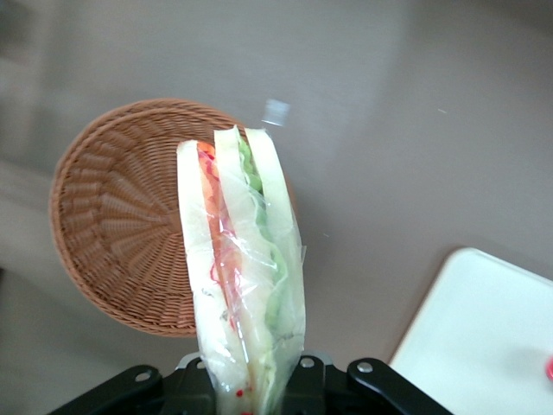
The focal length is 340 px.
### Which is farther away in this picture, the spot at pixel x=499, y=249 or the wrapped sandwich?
the spot at pixel x=499, y=249

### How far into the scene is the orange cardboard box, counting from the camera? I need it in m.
There isn't an orange cardboard box in this view.

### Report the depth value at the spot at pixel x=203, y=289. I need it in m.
~0.127 m

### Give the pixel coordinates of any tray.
x=484, y=337

